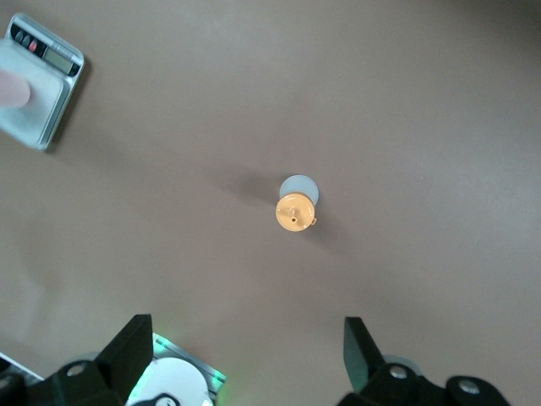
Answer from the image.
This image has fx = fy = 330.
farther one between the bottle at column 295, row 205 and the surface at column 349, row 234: The surface at column 349, row 234.
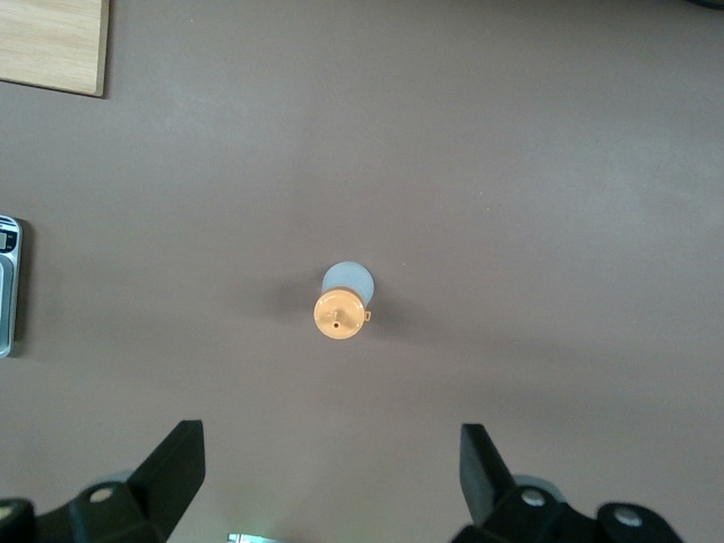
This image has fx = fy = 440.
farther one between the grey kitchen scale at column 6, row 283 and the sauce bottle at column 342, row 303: The grey kitchen scale.
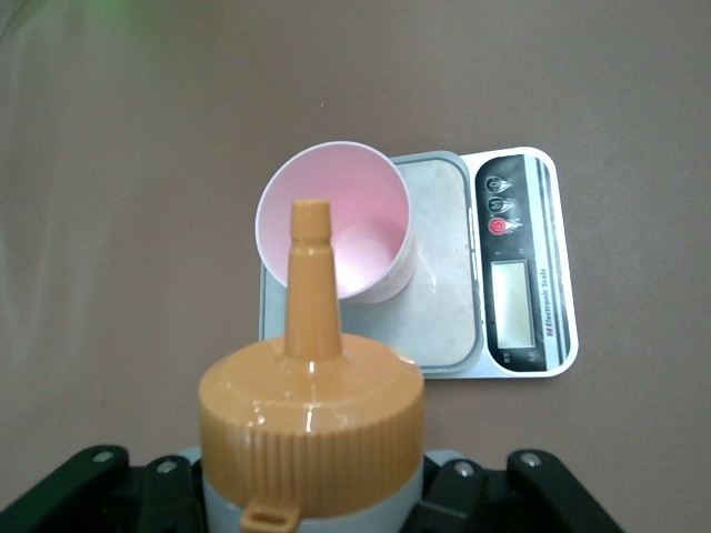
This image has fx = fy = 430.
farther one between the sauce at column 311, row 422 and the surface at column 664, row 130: The surface at column 664, row 130.
